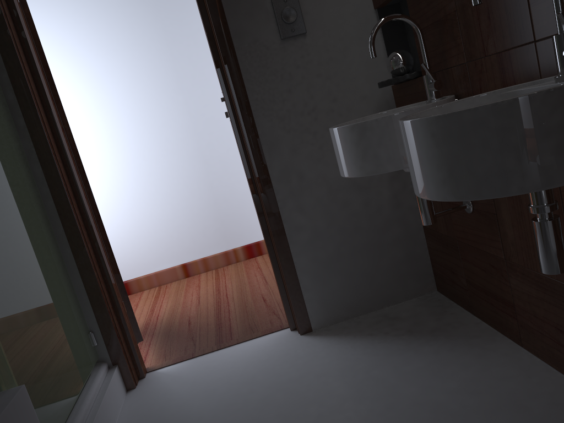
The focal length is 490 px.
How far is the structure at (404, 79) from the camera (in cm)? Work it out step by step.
Edge pixels: (378, 86), (423, 73)
True span ≈ 18.6 cm
Span in pixels = √((423 − 378)² + (86 − 73)²) = 47 px
Depth = focal length × true span ÷ span in pixels = 490 × 18.6 ÷ 47 = 193.9 cm
